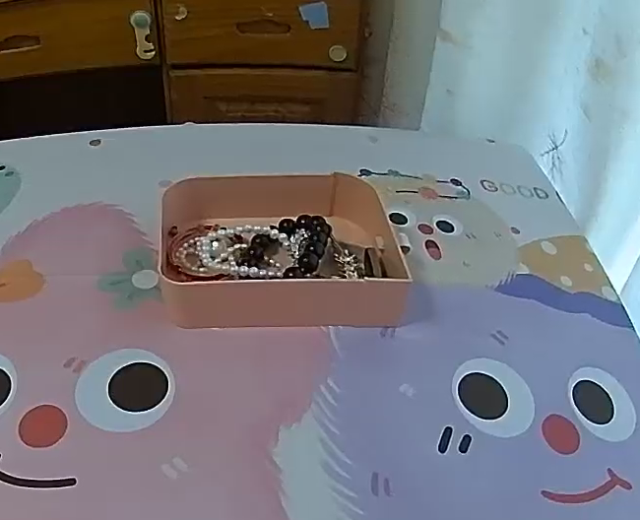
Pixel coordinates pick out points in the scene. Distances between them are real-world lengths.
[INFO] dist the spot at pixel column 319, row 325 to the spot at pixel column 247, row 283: 7.1 cm
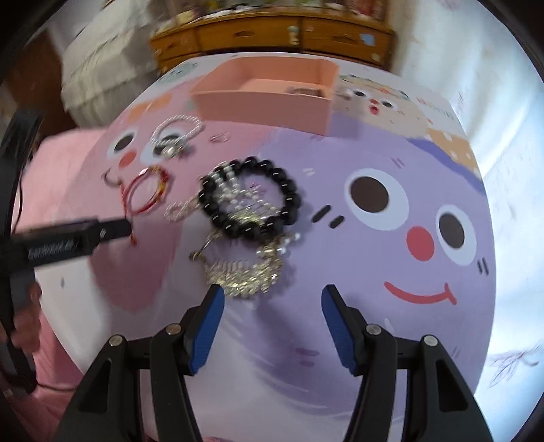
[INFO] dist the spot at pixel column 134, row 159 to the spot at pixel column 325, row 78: 29.5 cm
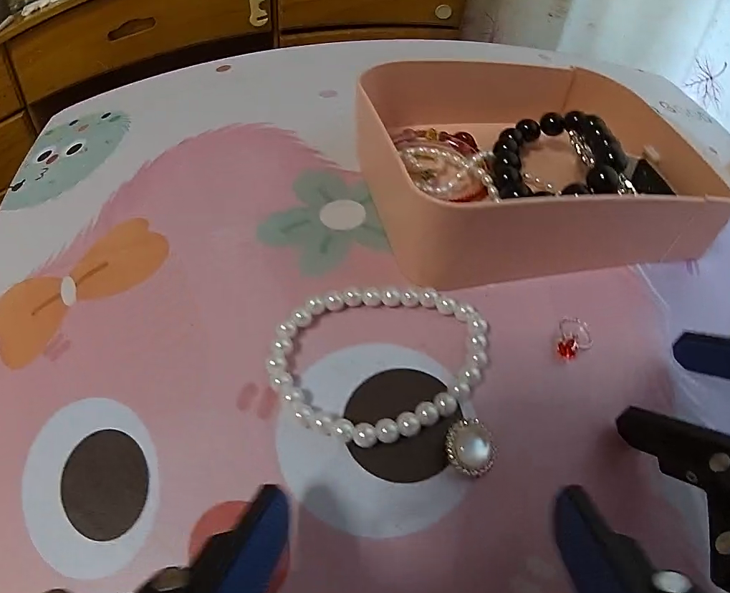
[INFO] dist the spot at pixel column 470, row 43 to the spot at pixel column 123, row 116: 30.6 cm
